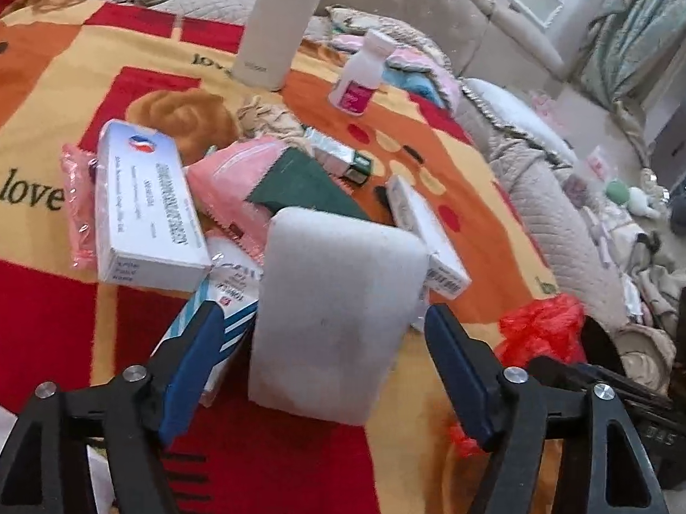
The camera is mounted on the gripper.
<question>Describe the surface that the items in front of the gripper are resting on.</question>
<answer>They are resting on a colorful patterned fabric in red, orange and yellow.</answer>
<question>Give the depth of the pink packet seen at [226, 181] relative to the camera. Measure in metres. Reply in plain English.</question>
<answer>It's 0.169 m away.</answer>
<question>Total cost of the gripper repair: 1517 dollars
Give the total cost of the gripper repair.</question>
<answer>1517 dollars</answer>
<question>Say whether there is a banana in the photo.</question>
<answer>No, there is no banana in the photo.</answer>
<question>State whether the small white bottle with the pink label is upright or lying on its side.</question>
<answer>The small white bottle is standing upright.</answer>
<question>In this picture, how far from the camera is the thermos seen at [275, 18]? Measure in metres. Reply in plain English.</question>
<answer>I'd estimate 0.287 m.</answer>
